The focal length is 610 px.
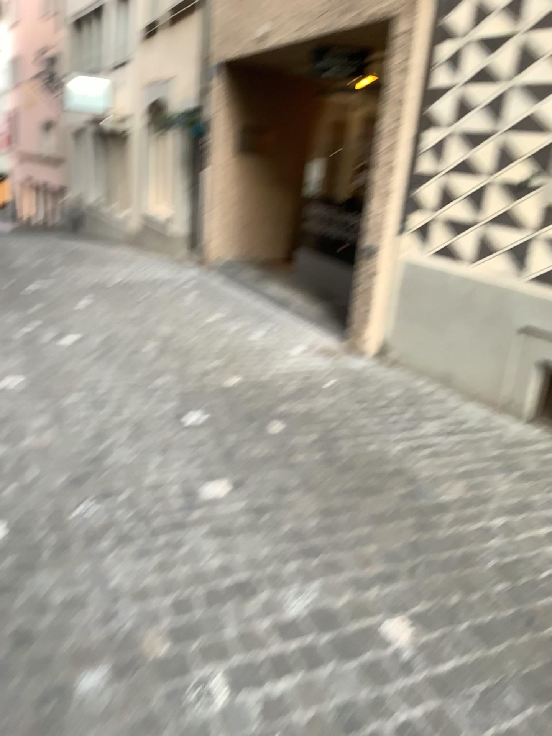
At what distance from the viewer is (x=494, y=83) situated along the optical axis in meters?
3.59

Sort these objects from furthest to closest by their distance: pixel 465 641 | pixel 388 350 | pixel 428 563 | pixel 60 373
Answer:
1. pixel 388 350
2. pixel 60 373
3. pixel 428 563
4. pixel 465 641

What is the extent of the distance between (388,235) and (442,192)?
1.75 feet

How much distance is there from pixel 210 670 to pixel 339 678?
361 mm

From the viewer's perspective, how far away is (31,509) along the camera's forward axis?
7.91ft

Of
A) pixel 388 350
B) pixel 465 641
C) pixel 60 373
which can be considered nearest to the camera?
pixel 465 641

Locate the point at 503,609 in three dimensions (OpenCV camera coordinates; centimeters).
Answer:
(75, 81, 204)

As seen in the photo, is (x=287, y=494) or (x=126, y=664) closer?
(x=126, y=664)

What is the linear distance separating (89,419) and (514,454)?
2259 mm

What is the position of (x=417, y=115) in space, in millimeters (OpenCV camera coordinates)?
(937, -1684, 4125)

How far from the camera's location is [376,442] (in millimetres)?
3252

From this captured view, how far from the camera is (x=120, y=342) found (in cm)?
473

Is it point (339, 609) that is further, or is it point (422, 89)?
point (422, 89)

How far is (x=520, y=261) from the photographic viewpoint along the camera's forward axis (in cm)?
350

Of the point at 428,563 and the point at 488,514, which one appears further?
the point at 488,514

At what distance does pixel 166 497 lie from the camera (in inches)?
101

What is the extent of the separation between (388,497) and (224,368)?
1892mm

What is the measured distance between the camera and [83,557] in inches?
84.6

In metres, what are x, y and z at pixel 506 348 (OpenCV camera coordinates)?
(1.35, -0.11, 3.62)

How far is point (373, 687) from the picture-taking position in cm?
169

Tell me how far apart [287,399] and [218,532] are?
153 cm

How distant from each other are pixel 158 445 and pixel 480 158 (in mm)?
2549

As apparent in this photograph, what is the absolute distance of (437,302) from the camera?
4113mm
